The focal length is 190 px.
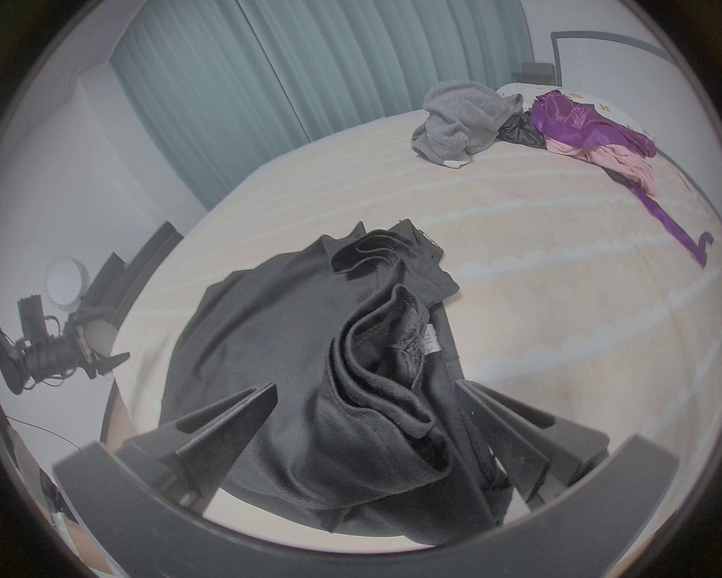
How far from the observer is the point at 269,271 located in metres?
0.178

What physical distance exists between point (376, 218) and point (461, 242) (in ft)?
0.342

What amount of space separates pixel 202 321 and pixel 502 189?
37.8cm

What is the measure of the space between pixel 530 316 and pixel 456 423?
0.280 feet

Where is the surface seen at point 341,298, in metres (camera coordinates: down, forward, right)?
(0.007, 0.149, -0.015)

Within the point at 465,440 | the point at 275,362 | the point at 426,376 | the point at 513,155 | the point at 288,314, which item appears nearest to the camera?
the point at 465,440

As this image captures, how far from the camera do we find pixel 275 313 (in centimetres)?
15.9

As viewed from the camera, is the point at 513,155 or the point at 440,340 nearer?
the point at 440,340

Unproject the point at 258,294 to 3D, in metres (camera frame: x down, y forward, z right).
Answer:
(0.004, 0.163, -0.091)

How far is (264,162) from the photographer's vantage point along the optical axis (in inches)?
55.23

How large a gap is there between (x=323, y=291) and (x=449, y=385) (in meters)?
0.114

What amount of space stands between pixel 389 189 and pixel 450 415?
10.62 inches

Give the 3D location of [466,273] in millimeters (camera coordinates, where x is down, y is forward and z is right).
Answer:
(-13, 142, 83)

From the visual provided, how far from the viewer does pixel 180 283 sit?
1.186 feet

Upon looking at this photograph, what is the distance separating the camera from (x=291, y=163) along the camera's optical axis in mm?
713

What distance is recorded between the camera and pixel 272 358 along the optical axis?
0.134 meters

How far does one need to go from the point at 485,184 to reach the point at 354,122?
1383 millimetres

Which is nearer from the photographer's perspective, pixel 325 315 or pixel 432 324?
pixel 432 324

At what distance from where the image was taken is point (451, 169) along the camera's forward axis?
245 millimetres

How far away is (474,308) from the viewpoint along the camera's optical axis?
12.3 centimetres

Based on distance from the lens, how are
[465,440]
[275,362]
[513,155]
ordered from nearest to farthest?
[465,440] < [275,362] < [513,155]

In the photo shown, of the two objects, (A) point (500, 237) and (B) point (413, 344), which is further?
(A) point (500, 237)

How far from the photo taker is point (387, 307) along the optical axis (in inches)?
4.66
